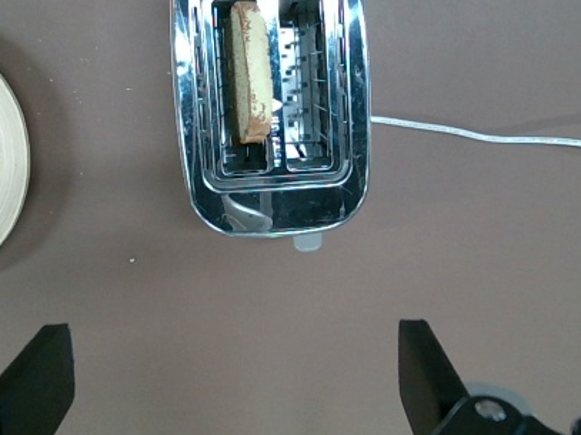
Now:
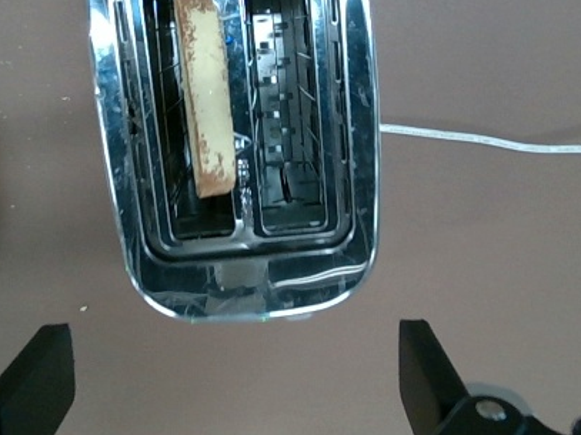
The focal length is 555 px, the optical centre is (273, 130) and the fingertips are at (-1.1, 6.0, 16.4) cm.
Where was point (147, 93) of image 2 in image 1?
[210, 70]
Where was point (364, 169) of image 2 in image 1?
[359, 126]
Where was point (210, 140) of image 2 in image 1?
[257, 94]
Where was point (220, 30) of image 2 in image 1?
[265, 25]
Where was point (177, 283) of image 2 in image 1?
[225, 205]
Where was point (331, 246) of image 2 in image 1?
[335, 181]
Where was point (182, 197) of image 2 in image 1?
[228, 150]
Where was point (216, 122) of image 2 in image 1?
[262, 82]
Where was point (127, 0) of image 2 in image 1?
[200, 6]
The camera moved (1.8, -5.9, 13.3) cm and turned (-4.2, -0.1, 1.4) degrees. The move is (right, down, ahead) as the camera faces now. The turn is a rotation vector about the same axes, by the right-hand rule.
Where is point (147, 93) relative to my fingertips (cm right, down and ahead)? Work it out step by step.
Same point in image 1: (210, 70)
Lens distortion: small
Without the rotation = (210, 70) rotated by (4.2, 0.1, -1.4) degrees = (208, 30)
Parallax in y = 30 - 93 = -63 px
Pixels from centre = 30 - 130 = -100 px
Depth = (focal length * move down - pixels from centre * move ahead) / parallax = (555 * (-5.9) - (-100) * 13.3) / (-63) = (-3274.5 - (-1330)) / (-63) = -1944.5 / (-63) = 30.9 cm
Right of the camera = (x - centre x) * depth / focal length = (147 - 273) * 30.9 / 555 = -7.0 cm
Down from the camera = (y - centre y) * depth / focal length = (93 - 130) * 30.9 / 555 = -2.1 cm
From the fingertips = (right, down, depth) - fingertips = (-7.0, -2.1, 30.9) - (-1.1, 6.0, 16.4) = (-5.9, -8.1, 14.5) cm
Between the fingers? no
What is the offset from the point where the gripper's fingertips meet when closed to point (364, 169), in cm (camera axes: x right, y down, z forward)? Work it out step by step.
Same point in image 1: (359, 126)
Lens distortion: small
Without the rotation = (359, 126) rotated by (4.2, 0.1, -1.4) degrees = (360, 83)
Parallax in y = 83 - 169 = -86 px
Pixels from centre = 83 - 130 = -47 px
Depth = (focal length * move down - pixels from centre * move ahead) / parallax = (555 * (-5.9) - (-47) * 13.3) / (-86) = (-3274.5 - (-625.1)) / (-86) = -2649.4 / (-86) = 30.8 cm
Right of the camera = (x - centre x) * depth / focal length = (364 - 273) * 30.8 / 555 = 5.1 cm
Down from the camera = (y - centre y) * depth / focal length = (169 - 130) * 30.8 / 555 = 2.2 cm
From the fingertips = (right, down, depth) - fingertips = (5.1, 2.2, 30.8) - (-1.1, 6.0, 16.4) = (6.2, -3.8, 14.4) cm
Between the fingers? no
